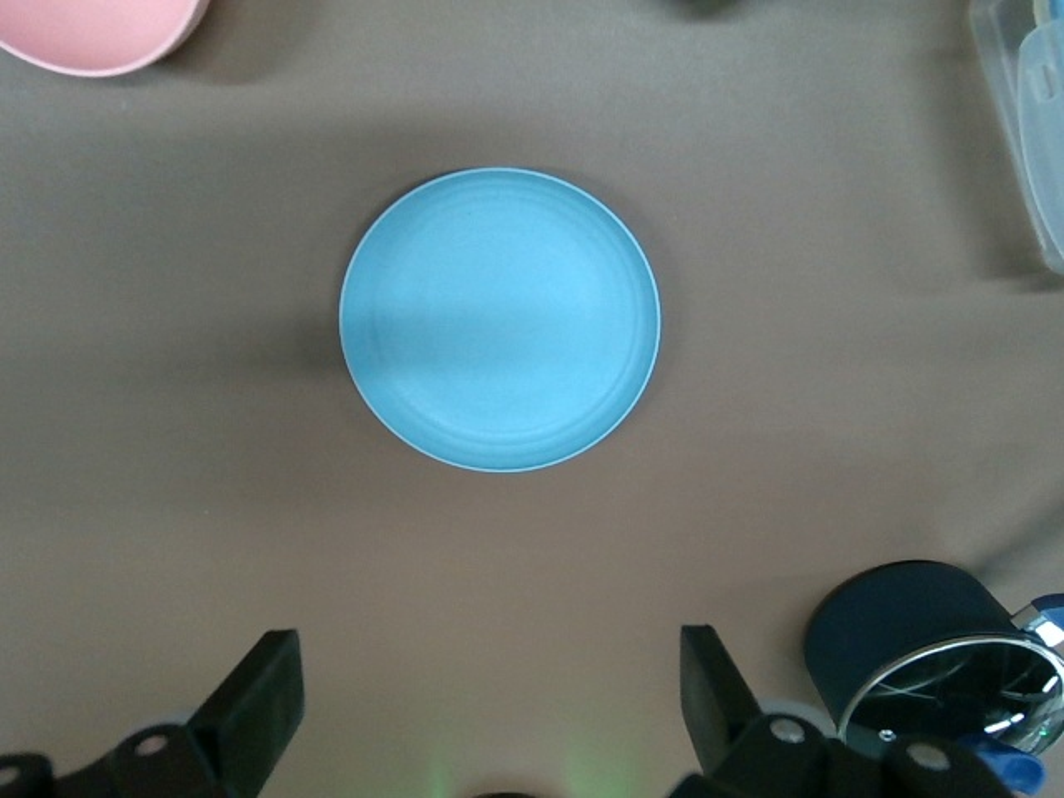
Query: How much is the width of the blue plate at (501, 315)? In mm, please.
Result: Something like 204 millimeters.
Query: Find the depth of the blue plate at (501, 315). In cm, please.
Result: I'd say 41.6 centimeters.
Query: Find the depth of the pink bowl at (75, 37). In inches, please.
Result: Close to 12.9 inches.
